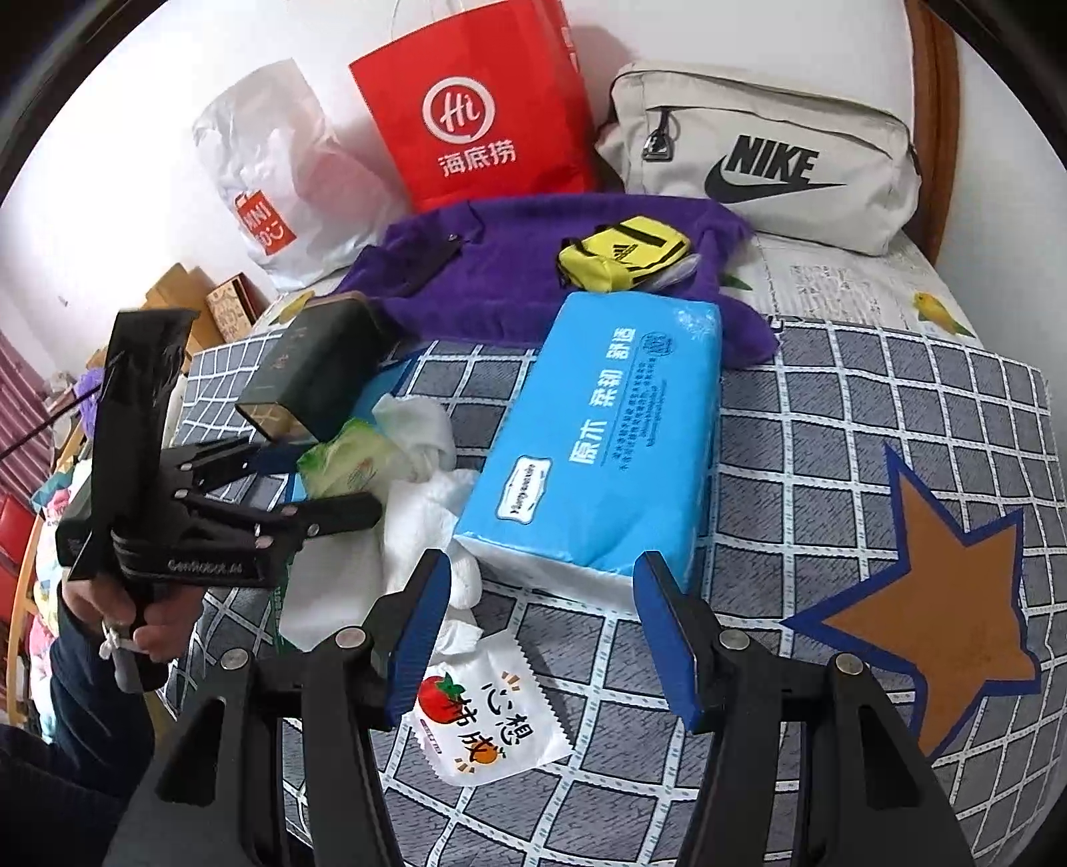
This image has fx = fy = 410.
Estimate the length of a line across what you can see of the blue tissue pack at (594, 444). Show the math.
Physical size ~ 8.7 cm
Edge pixels: (502, 429), (707, 464)
Apparent size = sqrt((707 - 502)**2 + (464 - 429)**2) = 208 px
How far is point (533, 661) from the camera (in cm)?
16.8
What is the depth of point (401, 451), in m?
0.212
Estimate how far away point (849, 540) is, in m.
0.160
